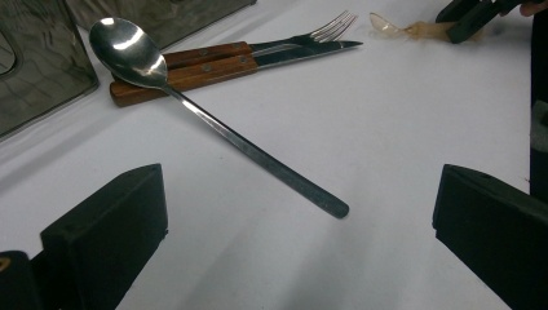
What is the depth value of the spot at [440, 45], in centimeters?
28 cm
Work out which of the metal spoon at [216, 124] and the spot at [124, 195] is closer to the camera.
the spot at [124, 195]
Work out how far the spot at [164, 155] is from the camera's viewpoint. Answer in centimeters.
16 cm
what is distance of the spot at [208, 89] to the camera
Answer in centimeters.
19 cm
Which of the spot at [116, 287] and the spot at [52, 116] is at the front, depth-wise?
the spot at [116, 287]
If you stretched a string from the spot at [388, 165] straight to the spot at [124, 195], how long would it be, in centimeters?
15 cm
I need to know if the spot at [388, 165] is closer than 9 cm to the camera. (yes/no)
no
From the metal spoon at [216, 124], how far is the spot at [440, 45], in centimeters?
25 cm
